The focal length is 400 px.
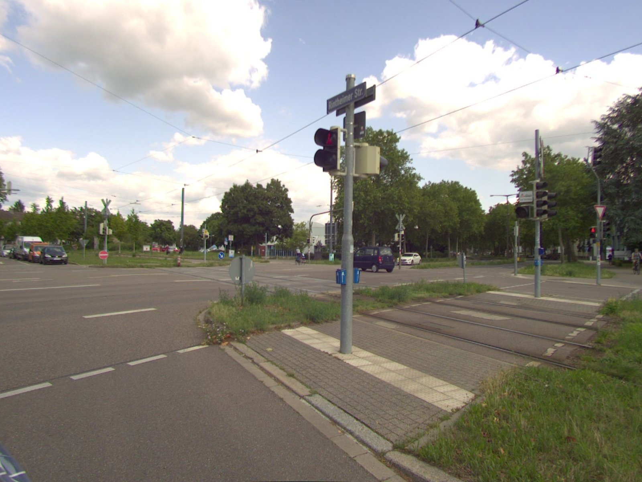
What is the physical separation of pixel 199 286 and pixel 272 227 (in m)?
48.2

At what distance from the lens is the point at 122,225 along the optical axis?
5683cm

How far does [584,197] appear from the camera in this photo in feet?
158

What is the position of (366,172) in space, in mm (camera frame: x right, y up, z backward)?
(614, 905, -5445)

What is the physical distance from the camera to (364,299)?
11.9 metres

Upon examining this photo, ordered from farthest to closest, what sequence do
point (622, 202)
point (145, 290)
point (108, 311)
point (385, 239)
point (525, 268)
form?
1. point (385, 239)
2. point (622, 202)
3. point (525, 268)
4. point (145, 290)
5. point (108, 311)

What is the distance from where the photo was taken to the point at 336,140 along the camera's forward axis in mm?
5179

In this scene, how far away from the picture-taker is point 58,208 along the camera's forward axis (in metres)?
43.8

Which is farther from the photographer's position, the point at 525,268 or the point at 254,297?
the point at 525,268

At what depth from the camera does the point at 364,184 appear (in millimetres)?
50346

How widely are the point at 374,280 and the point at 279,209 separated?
5220 cm

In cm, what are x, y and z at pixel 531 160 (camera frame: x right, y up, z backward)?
(2242, 839, -4376)

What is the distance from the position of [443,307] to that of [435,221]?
57.9 metres

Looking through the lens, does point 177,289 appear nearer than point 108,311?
No

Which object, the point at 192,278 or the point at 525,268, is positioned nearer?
the point at 192,278

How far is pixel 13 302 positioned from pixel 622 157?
169ft

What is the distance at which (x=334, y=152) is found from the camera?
16.9 feet

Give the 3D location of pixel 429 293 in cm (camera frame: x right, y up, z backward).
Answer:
(372, -173, -1392)

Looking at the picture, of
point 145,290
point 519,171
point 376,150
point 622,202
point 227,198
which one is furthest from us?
point 227,198

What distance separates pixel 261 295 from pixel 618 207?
145ft

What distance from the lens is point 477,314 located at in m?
9.26

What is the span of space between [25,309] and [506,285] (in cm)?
1769

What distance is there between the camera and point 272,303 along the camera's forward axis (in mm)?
9350
